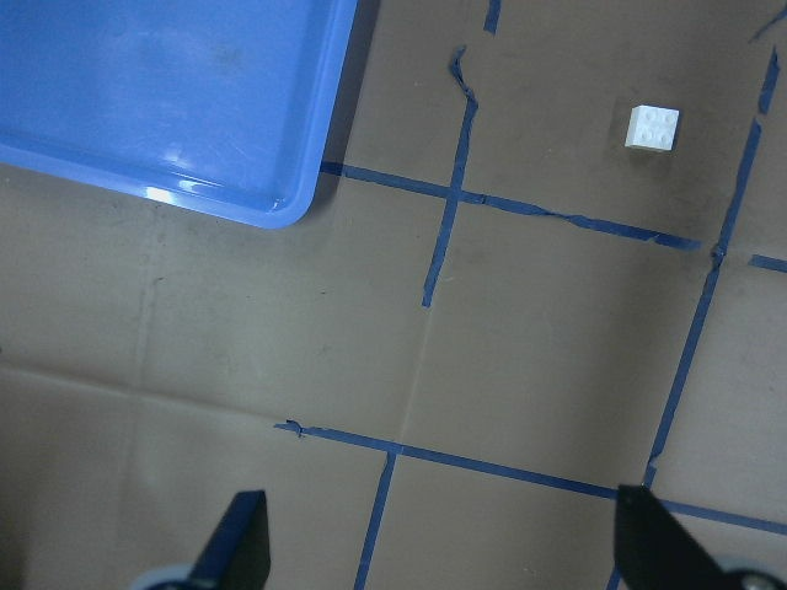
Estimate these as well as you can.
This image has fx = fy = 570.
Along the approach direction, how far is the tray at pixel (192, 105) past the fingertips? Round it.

34 centimeters

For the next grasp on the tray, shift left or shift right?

left

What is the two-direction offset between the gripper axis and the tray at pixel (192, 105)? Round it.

left by 19 centimeters, then up by 19 centimeters

